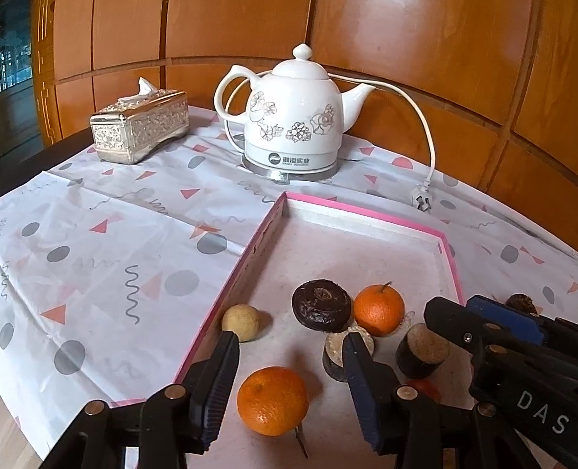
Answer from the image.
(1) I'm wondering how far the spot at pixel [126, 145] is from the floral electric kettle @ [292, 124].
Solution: approx. 283 mm
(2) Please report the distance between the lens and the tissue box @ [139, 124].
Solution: approx. 402 mm
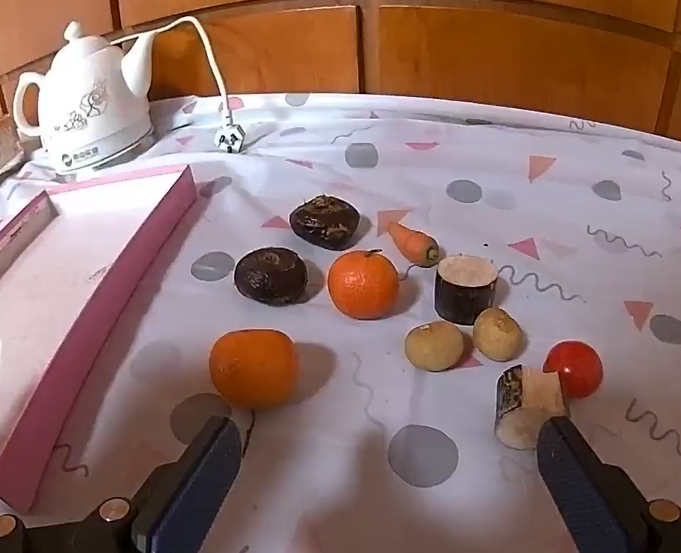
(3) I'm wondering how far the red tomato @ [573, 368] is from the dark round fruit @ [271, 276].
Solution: approx. 167 mm
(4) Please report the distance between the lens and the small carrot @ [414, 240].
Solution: approx. 280 mm
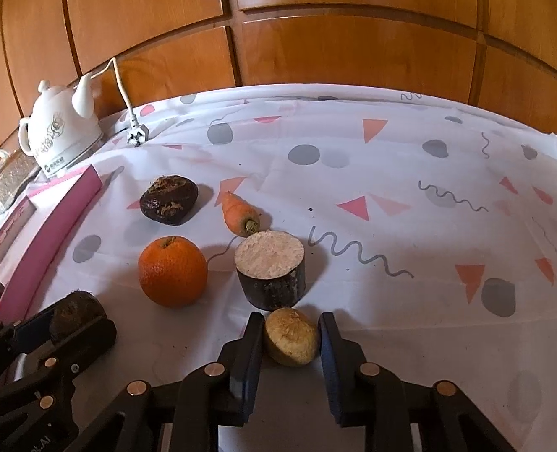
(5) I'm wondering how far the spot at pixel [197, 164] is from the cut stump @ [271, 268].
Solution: approx. 173 mm
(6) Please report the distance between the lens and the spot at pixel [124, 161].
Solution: approx. 271 mm
